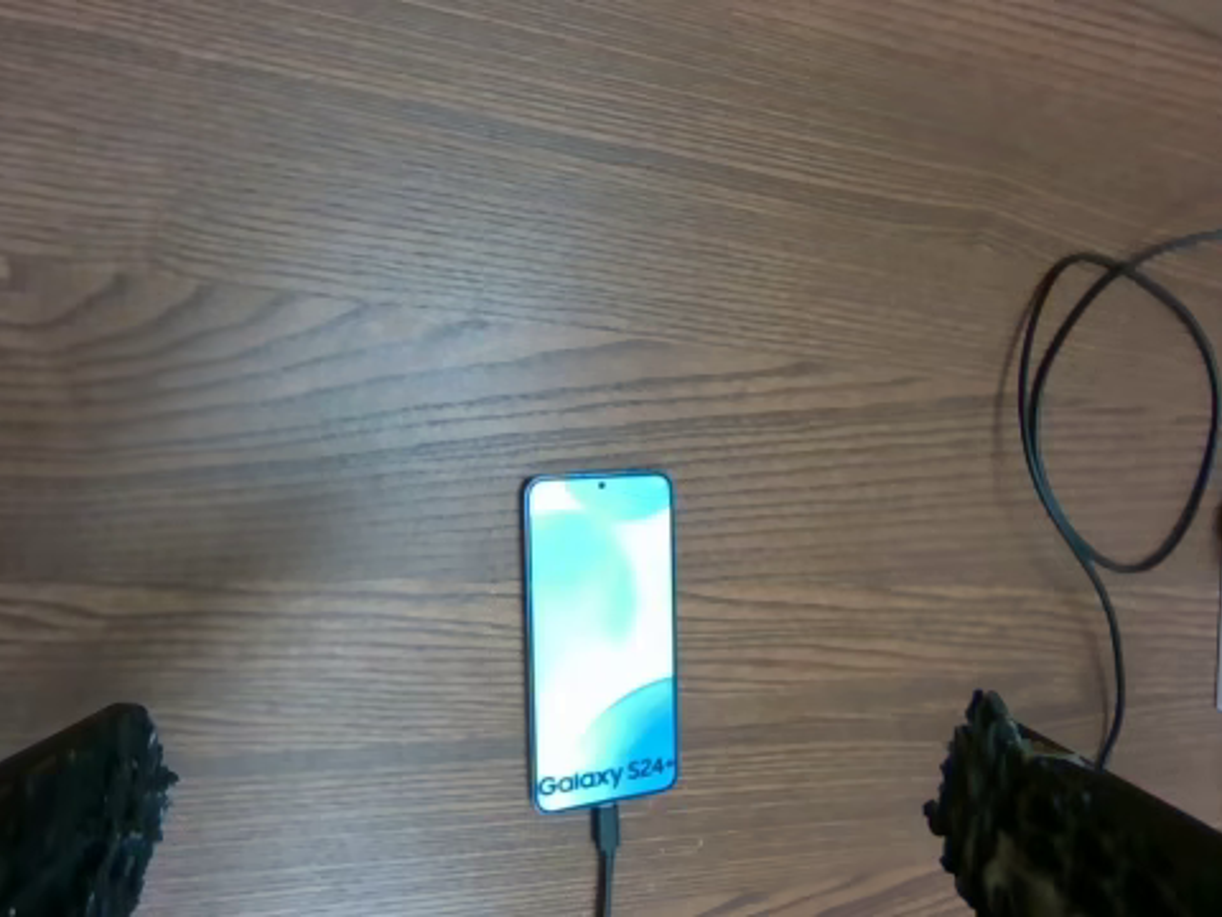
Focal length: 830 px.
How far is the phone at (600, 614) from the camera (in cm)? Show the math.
Physical span ≈ 15.7 cm
Edge pixels: (597, 475), (606, 801)
Span in the image = √((606 − 597)² + (801 − 475)²) = 326 px
Distance from the camera = focal length × physical span / span in the image = 830 × 15.7 / 326 = 40.0 cm
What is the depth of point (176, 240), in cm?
33.1
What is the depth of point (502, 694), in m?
0.385
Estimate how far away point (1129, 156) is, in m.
0.530
